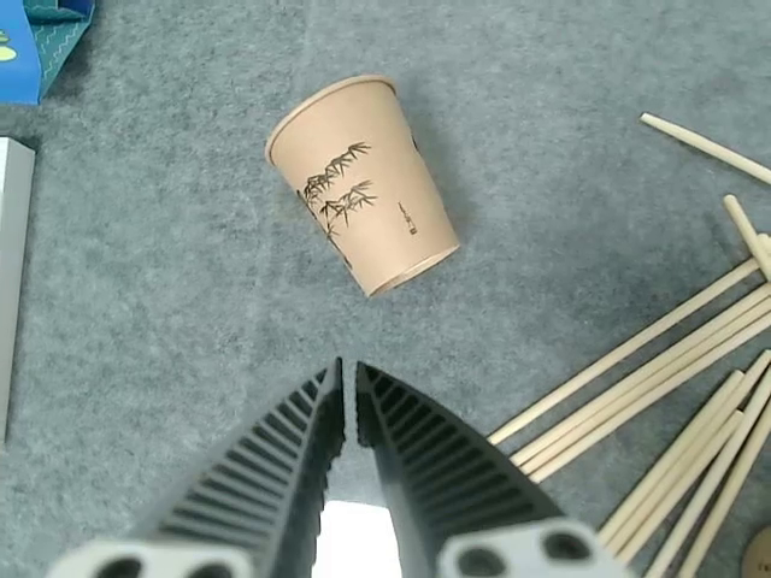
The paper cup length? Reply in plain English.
The object referred to as the paper cup is roughly 0.107 meters long.
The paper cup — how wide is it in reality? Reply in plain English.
Width-wise, the paper cup comes in at 0.058 meters.
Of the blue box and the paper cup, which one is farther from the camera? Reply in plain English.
Of the paper cup and the blue box, the one with the larger depth is the blue box.
